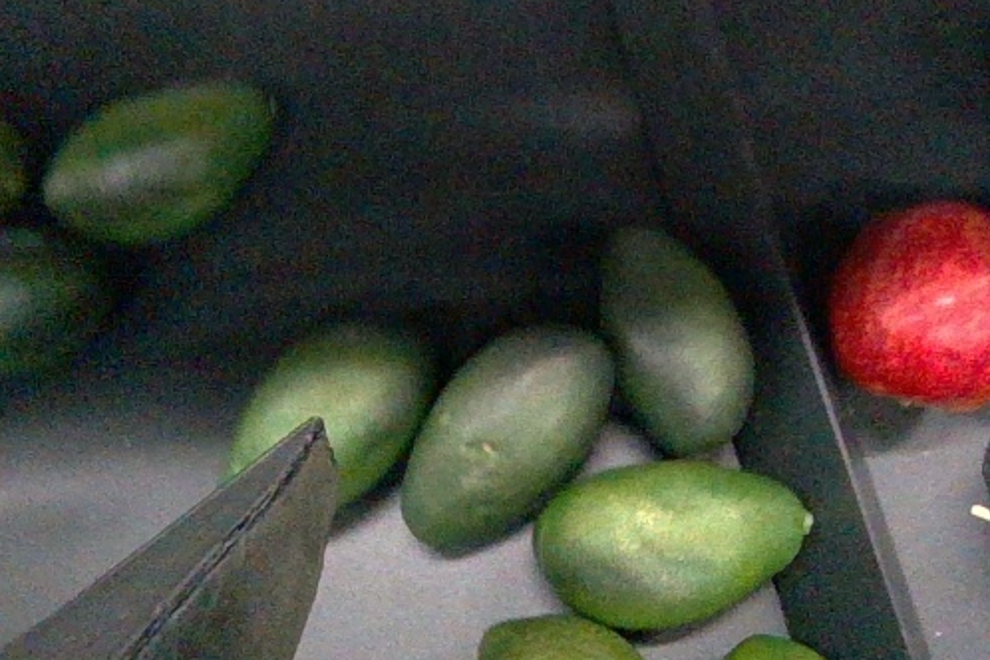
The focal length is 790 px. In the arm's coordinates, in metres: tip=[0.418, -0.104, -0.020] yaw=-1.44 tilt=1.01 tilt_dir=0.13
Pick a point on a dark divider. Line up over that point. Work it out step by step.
Dark divider: at (738, 271)
Going straight down, the gripper lands at: (591, 592)
Error right in the picture ≈ 0.060 m
Error up in the picture ≈ 0.125 m
Picture right, in the arm's axes = (cos(yaw), sin(yaw)) = (cos(-1.44), sin(-1.44)) = (0.130, -0.991)
Picture up, in the arm's axes = (-sin(yaw), cos(yaw)) = (0.991, 0.130)
Move = error right · picture right + error up · picture up = 0.060 · (0.130, -0.991) + 0.125 · (0.991, 0.130) = (0.132, -0.043) m
New position = tip + move = (0.418, -0.104) + (0.132, -0.043) = (0.550, -0.147) m
Length of the move = √(0.132² + (-0.043)²) = 0.139 m
Lined up already (within 0.02 m)? 0.139 ≥ 0.02, so no
